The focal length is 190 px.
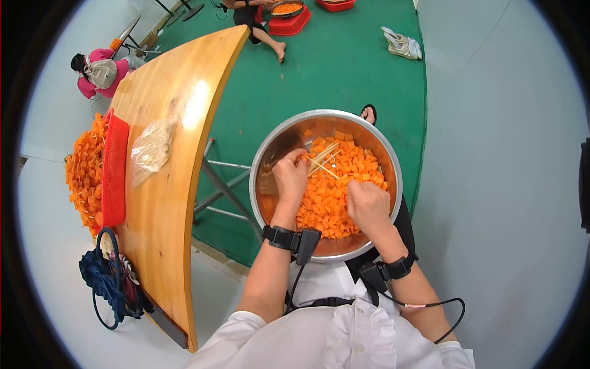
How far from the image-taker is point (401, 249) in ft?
0.953

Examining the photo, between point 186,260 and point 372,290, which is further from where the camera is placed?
point 372,290

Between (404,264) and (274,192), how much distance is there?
294 mm

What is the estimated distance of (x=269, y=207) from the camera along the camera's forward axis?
400 millimetres

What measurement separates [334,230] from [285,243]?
0.441 ft

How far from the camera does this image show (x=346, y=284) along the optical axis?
324mm

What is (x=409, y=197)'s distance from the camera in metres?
0.899

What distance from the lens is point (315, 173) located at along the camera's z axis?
0.426 m

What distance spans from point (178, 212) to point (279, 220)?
181 mm

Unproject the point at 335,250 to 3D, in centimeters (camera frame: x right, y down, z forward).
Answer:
(6.6, 15.3, 43.0)

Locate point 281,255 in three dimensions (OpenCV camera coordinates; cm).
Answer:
(-4.5, 12.0, 31.0)

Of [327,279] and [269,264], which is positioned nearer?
[269,264]

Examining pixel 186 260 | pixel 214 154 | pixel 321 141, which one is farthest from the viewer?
pixel 214 154

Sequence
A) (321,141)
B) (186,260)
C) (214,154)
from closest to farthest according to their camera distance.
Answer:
(186,260)
(321,141)
(214,154)

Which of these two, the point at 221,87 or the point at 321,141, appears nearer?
the point at 221,87

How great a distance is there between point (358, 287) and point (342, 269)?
1.98 inches

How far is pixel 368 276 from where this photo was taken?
30.6cm

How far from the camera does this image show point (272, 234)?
313 mm

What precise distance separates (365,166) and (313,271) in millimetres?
245

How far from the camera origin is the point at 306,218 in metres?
0.417

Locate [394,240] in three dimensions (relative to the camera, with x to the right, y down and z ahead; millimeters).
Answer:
(151, 95, 295)

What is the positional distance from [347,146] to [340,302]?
0.318 m

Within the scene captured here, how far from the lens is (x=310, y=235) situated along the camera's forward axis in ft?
1.056
